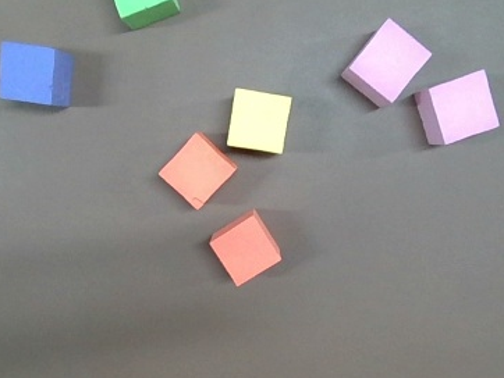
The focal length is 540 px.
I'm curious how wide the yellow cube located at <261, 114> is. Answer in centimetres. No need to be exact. 6
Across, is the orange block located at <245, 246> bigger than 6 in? no
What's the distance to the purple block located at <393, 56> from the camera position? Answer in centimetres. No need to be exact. 55
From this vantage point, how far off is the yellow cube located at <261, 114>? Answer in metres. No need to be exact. 0.57
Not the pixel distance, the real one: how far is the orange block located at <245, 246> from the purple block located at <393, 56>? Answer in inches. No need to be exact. 10
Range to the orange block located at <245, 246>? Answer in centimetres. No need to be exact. 60
